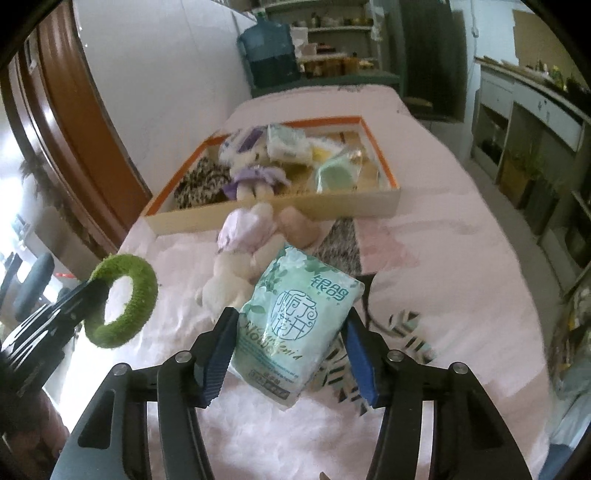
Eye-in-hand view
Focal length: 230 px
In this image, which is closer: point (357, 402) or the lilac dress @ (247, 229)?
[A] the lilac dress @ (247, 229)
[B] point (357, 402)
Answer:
B
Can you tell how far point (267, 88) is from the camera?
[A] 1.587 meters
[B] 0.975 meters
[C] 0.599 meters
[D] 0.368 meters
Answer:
B
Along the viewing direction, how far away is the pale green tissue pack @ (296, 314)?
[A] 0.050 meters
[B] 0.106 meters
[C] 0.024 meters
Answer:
B
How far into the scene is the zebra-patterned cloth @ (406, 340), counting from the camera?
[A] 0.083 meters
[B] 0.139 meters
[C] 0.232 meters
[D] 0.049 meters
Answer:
B
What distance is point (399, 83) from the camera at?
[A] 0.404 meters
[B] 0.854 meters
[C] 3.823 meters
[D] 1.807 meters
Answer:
B
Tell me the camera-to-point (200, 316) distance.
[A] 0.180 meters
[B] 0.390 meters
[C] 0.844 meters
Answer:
A
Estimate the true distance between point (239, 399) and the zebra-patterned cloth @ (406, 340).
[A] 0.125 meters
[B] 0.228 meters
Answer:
A
